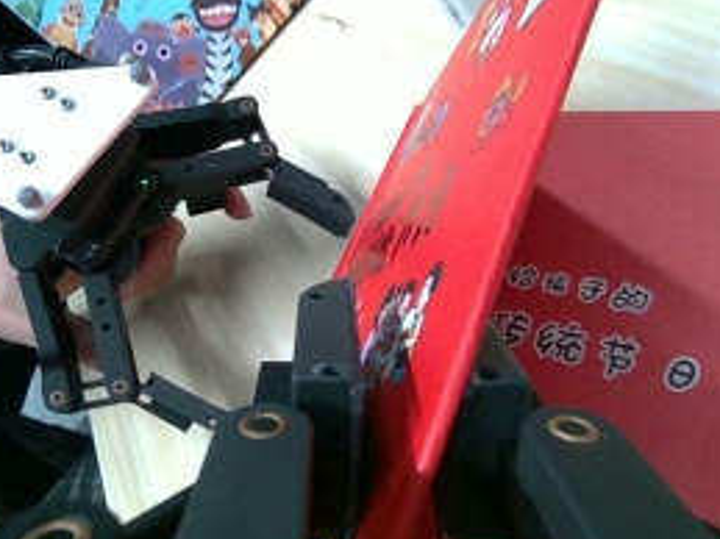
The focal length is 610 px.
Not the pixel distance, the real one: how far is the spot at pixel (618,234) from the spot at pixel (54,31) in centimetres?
36.4cm.
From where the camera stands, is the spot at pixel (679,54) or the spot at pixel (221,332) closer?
The spot at pixel (679,54).
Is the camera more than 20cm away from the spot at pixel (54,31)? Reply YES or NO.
YES.
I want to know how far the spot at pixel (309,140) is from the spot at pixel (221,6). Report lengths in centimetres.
13.9cm.
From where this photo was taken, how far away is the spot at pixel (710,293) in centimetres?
16.8cm.
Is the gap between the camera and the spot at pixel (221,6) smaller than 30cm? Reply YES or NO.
NO.
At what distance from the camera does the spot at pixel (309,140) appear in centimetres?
32.7cm.
